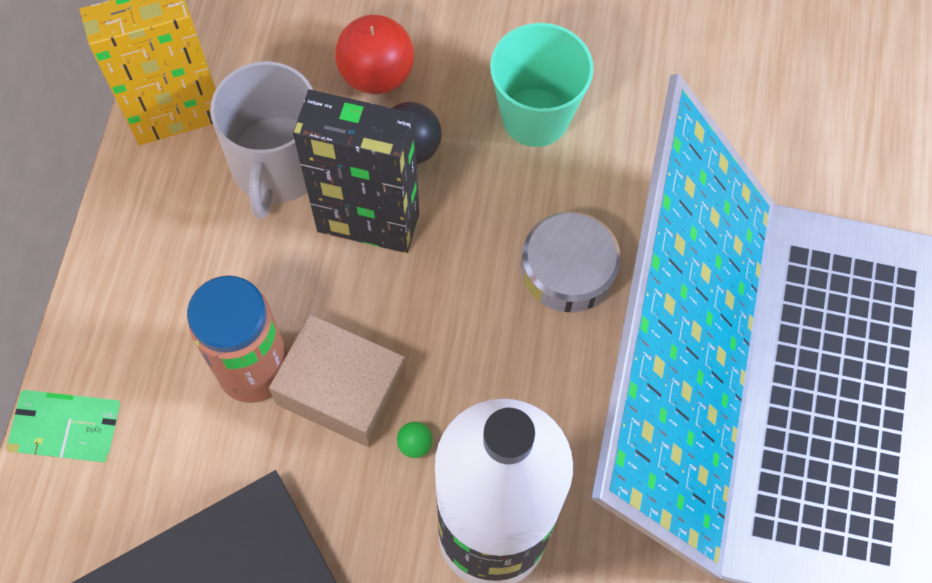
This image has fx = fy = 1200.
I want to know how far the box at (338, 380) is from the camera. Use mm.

978 mm

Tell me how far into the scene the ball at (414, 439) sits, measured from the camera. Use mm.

980 mm

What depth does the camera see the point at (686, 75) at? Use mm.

1147 mm

